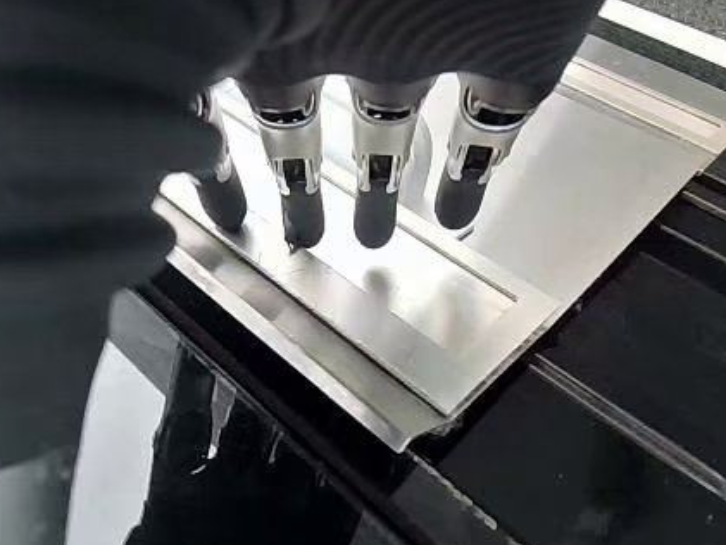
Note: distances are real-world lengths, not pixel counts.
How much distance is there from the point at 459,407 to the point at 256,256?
0.083 meters

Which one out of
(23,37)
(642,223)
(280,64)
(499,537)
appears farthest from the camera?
(642,223)

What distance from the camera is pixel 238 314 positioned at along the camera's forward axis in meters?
0.166

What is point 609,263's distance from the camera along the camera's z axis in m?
0.199

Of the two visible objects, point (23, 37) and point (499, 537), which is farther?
point (499, 537)

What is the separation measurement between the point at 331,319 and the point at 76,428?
105 mm

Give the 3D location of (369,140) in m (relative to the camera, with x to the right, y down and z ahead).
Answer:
(0.002, -0.035, 0.150)

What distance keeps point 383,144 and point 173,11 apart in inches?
4.04

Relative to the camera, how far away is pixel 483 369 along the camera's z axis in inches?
6.21

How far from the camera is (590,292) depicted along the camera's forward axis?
196 millimetres

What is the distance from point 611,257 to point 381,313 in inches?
3.49

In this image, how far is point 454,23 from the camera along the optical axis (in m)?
0.081

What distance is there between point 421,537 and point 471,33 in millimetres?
125

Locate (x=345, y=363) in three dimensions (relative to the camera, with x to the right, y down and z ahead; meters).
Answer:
(-0.005, 0.027, 0.158)

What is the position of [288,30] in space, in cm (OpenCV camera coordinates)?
(-0.9, -3.0, 7.2)

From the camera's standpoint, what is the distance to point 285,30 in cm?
7.0

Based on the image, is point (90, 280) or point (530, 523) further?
point (530, 523)

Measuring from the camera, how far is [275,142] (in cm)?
14.9

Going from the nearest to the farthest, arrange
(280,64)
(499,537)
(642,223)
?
(280,64)
(499,537)
(642,223)

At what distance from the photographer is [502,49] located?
0.292 feet

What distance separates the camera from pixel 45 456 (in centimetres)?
6.2

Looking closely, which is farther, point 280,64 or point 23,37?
point 280,64
